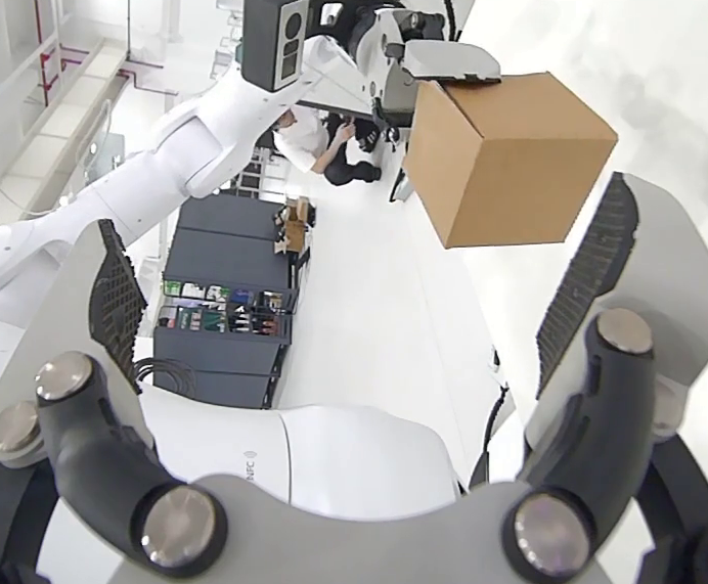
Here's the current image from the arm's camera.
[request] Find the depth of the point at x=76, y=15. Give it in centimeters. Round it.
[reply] 579 centimeters.
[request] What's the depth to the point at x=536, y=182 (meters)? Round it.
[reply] 0.26 meters.
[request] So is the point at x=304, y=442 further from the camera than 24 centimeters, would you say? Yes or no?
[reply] Yes.
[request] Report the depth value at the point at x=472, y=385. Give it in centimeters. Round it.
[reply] 206 centimeters.
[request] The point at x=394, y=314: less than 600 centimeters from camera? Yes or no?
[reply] Yes.
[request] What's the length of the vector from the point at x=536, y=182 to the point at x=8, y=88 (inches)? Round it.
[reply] 273 inches.
